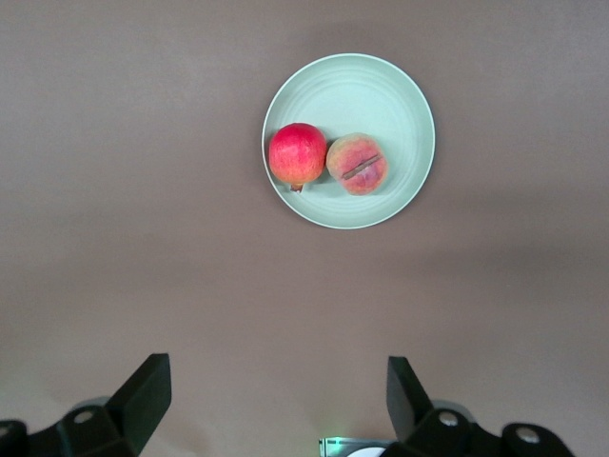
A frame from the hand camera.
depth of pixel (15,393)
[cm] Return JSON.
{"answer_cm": 68.4}
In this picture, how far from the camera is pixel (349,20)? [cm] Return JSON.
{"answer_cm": 46.4}
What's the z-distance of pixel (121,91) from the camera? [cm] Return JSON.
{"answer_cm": 51.6}
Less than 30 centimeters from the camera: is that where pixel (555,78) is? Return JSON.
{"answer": false}
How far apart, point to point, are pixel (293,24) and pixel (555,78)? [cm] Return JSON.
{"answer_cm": 33.8}
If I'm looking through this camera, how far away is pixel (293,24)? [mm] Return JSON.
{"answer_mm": 471}
